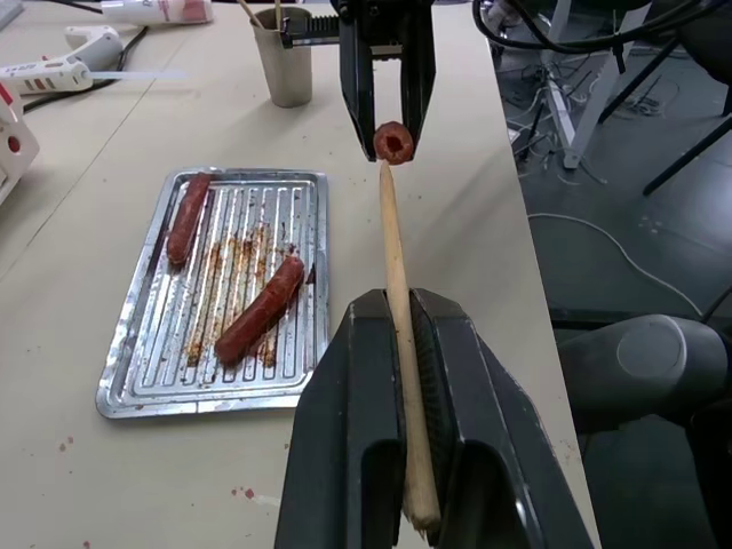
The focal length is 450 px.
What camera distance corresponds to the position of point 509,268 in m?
0.34

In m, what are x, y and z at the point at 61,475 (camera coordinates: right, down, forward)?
(-0.165, 0.109, 0.244)

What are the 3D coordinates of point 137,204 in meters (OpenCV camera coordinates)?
(-0.195, -0.063, 0.390)

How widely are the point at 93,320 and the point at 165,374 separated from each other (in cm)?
7.8

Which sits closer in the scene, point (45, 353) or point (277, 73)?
point (45, 353)

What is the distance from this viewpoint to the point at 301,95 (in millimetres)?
481

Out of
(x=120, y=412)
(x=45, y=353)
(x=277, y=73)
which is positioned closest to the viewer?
(x=120, y=412)

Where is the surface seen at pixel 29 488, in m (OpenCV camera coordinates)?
(-0.180, 0.115, 0.241)

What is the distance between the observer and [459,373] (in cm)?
6.6

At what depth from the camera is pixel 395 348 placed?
7.1cm

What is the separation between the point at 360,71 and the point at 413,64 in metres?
0.03

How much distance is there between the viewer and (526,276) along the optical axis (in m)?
0.33

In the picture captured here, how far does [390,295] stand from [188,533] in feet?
0.67

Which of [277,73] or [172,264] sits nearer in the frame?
[172,264]

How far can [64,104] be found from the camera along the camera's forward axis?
50.8 cm

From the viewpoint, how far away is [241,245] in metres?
0.35

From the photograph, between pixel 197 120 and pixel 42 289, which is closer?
pixel 42 289

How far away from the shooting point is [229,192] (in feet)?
1.27

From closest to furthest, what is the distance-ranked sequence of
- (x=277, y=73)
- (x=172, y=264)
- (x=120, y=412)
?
(x=120, y=412) → (x=172, y=264) → (x=277, y=73)

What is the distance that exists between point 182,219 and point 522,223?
0.893 feet

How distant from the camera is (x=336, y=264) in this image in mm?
337

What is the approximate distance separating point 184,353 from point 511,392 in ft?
0.85

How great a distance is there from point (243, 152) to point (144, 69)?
250 millimetres
